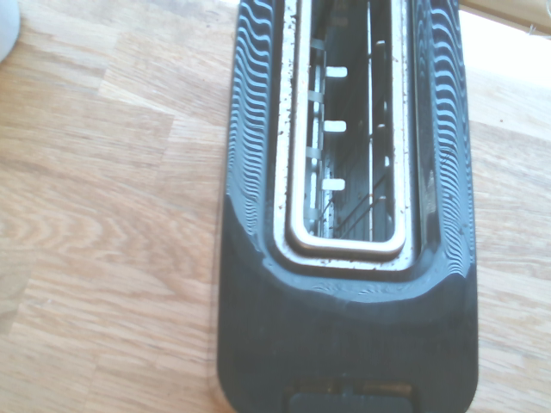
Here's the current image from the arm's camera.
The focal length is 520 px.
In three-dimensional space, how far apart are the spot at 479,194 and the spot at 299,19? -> 218 millimeters.
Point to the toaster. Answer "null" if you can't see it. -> 343,326
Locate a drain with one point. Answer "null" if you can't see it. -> null
